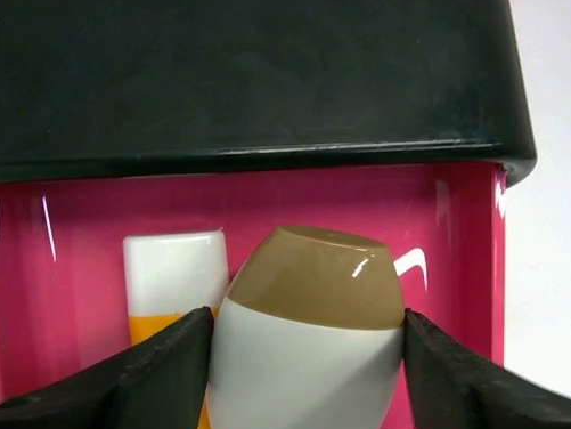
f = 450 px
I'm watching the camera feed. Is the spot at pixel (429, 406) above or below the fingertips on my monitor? The spot at pixel (429, 406) appears below the fingertips in the shot.
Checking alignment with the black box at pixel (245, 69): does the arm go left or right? From what I can see, left.
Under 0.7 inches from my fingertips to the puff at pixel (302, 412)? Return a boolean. false
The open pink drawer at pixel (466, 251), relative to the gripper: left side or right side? My answer: right.
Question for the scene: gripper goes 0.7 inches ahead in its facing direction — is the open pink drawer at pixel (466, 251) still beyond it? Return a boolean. true
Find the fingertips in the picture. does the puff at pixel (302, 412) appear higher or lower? The puff at pixel (302, 412) is lower in the picture.
